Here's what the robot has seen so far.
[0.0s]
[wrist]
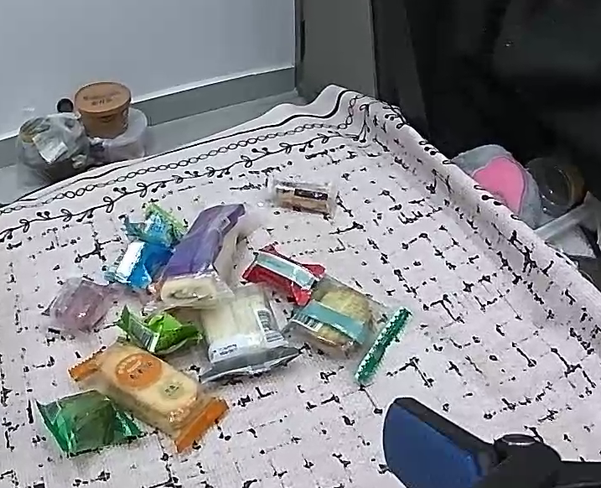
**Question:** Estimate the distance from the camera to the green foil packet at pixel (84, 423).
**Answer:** That's 0.350m.

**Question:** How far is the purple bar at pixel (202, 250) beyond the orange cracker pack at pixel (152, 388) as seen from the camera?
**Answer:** 0.059m more distance.

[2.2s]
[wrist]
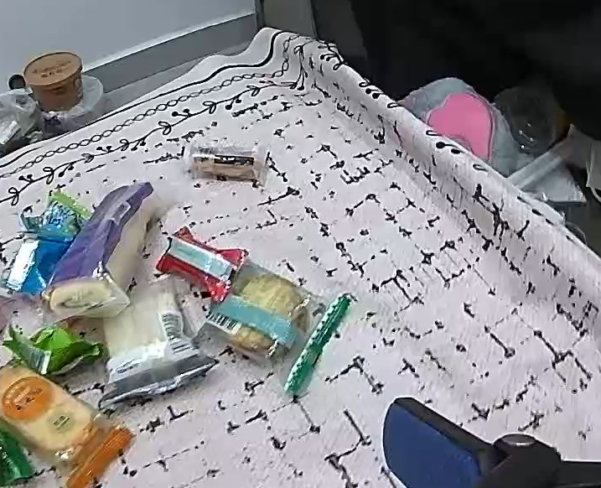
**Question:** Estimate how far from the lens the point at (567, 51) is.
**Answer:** 0.375m.

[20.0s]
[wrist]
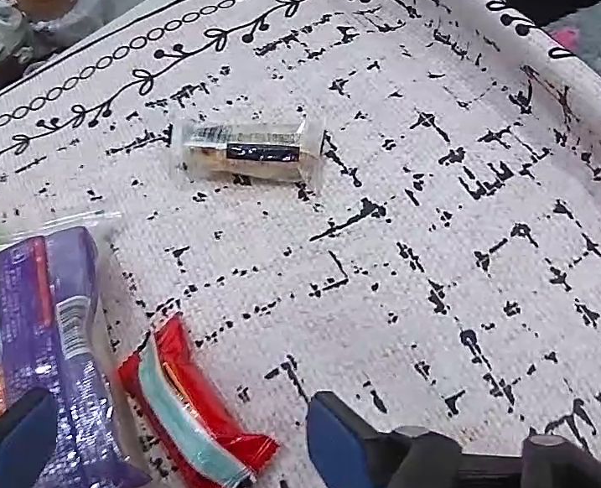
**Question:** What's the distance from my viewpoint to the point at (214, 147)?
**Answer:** It's about 0.243m away.

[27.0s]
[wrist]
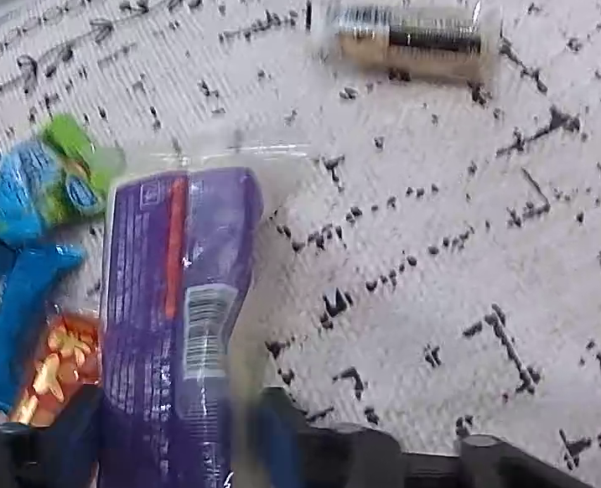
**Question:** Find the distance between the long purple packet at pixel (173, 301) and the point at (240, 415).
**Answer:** roughly 0.029m

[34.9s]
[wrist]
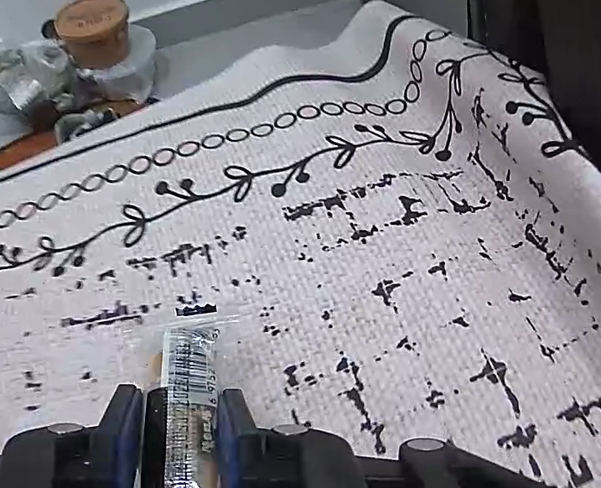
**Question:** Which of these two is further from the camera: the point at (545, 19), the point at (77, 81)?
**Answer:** Farther: the point at (77, 81)

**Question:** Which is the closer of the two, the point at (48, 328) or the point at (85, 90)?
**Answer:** Closer: the point at (48, 328)

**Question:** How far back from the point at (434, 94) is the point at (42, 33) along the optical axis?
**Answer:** 0.838m more distance.

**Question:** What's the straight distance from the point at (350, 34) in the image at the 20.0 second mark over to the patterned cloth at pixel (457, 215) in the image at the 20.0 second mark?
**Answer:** approx 0.111m

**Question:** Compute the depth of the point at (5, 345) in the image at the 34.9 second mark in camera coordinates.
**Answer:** I'd say 0.195m.

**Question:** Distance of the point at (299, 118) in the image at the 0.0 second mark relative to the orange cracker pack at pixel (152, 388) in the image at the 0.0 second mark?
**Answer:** I get 0.374m.

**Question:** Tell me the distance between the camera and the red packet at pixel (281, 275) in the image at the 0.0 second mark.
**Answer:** Maybe 0.458m.

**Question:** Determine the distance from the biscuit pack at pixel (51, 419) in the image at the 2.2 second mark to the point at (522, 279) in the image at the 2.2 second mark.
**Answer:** 0.273m

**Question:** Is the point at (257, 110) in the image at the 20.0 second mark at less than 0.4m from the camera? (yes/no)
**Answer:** yes

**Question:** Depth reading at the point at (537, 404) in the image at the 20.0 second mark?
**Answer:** The camera is 0.189m from the point at (537, 404) in the image at the 20.0 second mark.

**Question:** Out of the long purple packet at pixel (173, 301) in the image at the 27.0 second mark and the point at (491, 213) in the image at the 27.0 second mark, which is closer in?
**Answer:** The long purple packet at pixel (173, 301) in the image at the 27.0 second mark is closer.

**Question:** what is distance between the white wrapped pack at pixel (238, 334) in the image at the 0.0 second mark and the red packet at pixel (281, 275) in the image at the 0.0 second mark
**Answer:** About 0.066m, straight-line.

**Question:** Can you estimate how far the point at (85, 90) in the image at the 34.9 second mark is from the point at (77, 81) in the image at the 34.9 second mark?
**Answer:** Looks like 0.021m.

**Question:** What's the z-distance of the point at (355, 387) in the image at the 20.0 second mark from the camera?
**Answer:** Close to 0.198m.

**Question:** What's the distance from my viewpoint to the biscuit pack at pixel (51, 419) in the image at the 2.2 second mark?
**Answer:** About 0.302m from the camera.

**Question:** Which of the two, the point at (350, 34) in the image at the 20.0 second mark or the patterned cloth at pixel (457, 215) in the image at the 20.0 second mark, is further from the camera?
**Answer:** I'd go with the point at (350, 34) in the image at the 20.0 second mark.

